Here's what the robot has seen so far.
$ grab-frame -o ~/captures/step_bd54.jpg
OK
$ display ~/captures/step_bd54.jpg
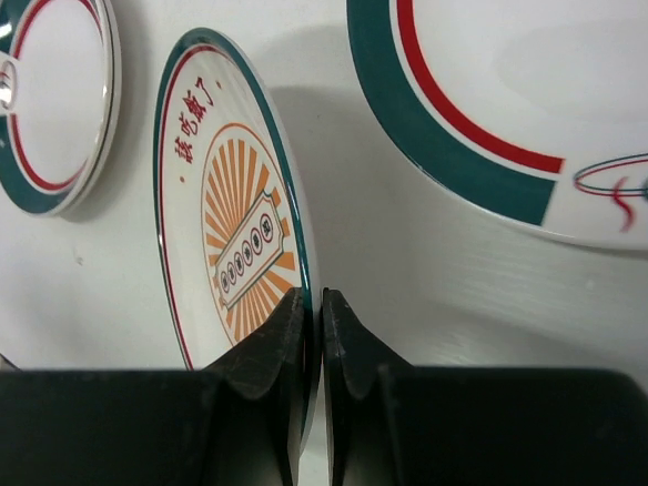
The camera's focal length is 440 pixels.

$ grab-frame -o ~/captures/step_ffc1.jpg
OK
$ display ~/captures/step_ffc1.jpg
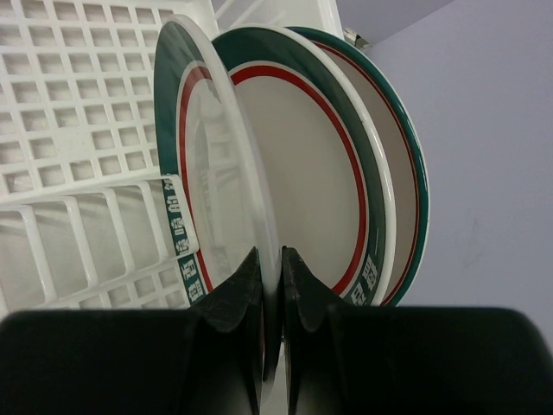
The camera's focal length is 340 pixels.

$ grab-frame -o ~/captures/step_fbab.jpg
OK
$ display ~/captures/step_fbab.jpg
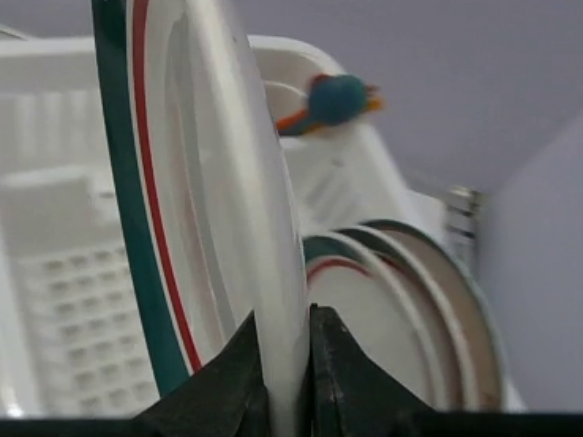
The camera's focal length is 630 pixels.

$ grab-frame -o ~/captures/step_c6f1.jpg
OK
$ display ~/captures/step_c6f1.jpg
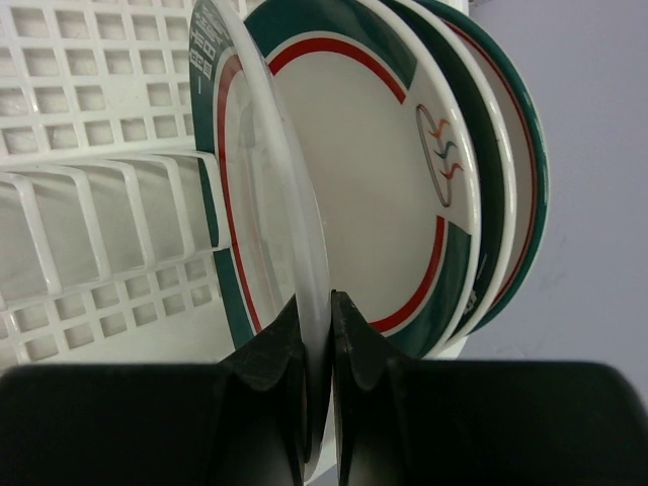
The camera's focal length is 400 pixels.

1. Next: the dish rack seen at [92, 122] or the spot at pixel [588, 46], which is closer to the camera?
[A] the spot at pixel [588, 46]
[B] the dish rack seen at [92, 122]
[B]
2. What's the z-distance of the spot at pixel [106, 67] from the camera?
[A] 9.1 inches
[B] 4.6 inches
[A]
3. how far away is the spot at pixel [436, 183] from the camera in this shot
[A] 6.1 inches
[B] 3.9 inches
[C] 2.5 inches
[A]
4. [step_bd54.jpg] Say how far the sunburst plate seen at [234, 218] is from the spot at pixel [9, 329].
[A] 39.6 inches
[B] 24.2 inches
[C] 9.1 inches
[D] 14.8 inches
[D]
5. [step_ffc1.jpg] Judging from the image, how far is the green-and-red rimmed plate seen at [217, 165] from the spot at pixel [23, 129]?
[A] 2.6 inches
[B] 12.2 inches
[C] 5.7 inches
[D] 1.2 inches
[C]
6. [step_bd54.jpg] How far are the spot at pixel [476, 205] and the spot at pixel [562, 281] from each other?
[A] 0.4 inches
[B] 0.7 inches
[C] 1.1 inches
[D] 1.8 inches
[D]
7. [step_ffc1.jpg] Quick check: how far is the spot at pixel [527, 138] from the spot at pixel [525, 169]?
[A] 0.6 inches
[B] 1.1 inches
[B]
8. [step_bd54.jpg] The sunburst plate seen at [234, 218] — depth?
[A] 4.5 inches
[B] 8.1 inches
[B]
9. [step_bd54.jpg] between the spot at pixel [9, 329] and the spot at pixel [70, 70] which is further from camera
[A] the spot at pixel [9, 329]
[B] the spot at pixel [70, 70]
[A]
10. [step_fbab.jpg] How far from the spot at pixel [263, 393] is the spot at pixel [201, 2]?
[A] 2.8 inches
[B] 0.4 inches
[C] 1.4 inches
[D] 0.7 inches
[A]
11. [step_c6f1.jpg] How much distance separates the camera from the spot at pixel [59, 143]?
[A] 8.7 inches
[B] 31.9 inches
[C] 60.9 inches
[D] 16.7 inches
[A]
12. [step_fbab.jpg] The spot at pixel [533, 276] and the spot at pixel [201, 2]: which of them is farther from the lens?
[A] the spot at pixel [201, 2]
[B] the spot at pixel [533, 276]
[B]
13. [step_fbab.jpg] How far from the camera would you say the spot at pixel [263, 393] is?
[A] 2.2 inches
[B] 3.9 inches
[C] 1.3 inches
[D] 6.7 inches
[B]
